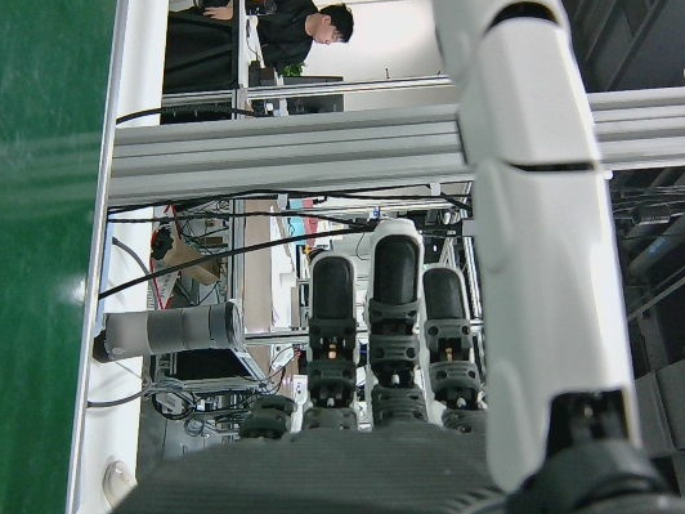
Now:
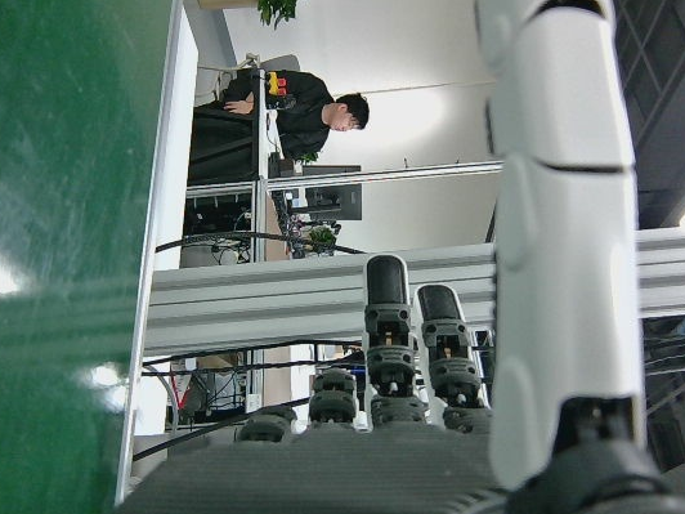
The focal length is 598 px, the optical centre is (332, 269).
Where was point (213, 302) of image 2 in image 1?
[184, 154]
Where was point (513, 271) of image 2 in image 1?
on the gripper
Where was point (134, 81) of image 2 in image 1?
out of view
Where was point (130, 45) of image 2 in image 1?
out of view
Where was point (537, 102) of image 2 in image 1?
moved
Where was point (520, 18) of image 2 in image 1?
moved
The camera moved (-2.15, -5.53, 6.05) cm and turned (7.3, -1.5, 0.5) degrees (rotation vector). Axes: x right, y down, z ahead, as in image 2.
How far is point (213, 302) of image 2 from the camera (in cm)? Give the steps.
In image 1: (184, 154)
Lens distortion: small
With the camera's turn undone = (184, 154) rotated by (-7.3, 1.5, -0.5) degrees = (202, 233)
Shift in y = 233 − 302 = -69 px
Pixels from centre = 233 − 269 = -36 px
Depth = (focal length × move down − pixels from centre × move ahead) / shift = (598 × (-5.53) − (-36) × 6.05) / (-69) = (-3306.94 − (-217.8)) / (-69) = -3089.14 / (-69) = 44.8 cm
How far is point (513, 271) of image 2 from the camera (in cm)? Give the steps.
In image 1: it moves with the camera, so can't triangulate
Depth by eye ≈ 7.4 cm
